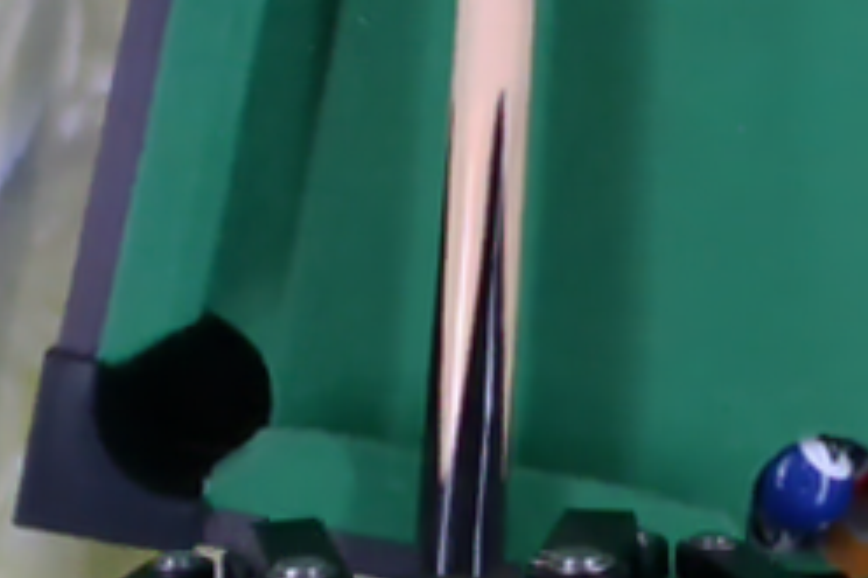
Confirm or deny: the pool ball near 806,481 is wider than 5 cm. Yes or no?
No.
